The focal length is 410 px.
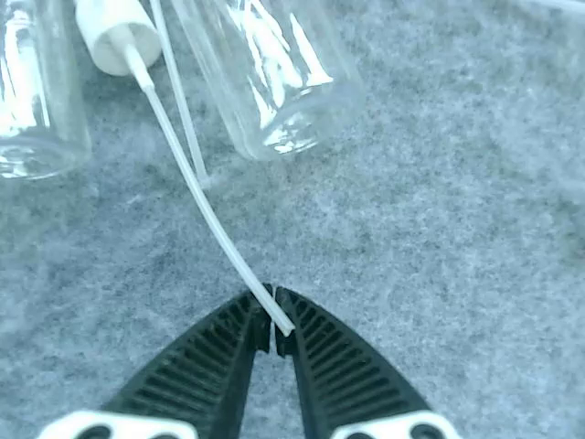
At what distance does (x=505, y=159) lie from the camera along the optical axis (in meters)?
0.140

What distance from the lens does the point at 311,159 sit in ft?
0.467

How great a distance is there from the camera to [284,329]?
111mm

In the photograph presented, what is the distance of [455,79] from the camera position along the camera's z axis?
0.145 metres

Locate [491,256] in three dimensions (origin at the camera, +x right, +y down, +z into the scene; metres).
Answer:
(0.062, 0.012, 0.135)

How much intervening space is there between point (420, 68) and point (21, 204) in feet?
0.483

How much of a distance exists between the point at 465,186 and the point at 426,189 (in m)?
0.013

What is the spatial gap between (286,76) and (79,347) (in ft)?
0.357

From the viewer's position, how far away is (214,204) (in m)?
0.141

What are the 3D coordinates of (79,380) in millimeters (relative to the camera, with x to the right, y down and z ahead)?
(-72, 52, 134)

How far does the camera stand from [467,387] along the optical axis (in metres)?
0.129

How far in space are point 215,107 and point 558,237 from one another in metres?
0.123

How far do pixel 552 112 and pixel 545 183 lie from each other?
0.025 m

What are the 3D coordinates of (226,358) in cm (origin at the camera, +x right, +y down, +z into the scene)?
(-1.8, 3.2, 9.6)

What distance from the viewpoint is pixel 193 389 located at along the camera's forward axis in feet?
0.282

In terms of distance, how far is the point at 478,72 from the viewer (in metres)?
0.145

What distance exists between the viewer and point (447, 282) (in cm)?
13.5

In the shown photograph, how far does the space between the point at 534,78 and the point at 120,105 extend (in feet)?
0.479
